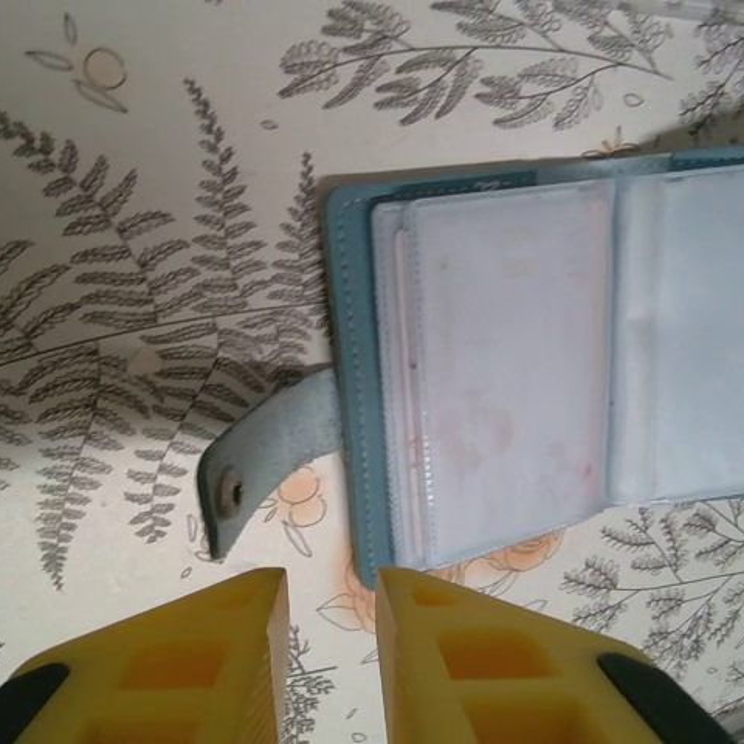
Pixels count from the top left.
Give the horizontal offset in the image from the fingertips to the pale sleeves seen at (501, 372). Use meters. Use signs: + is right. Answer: +0.04
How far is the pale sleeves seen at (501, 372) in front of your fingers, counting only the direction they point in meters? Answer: 0.07
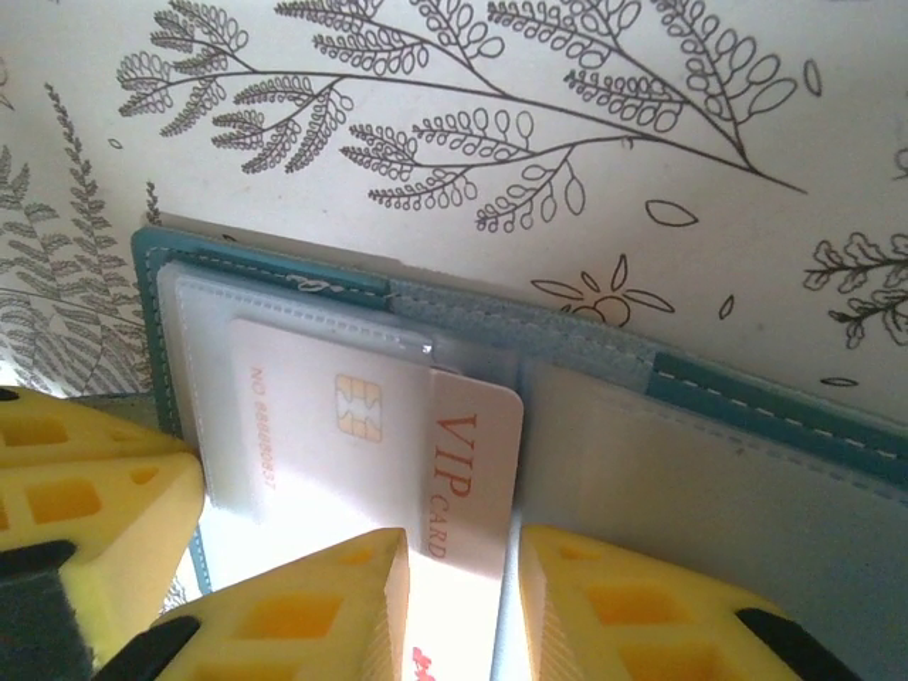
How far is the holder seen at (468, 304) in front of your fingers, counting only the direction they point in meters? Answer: 0.01
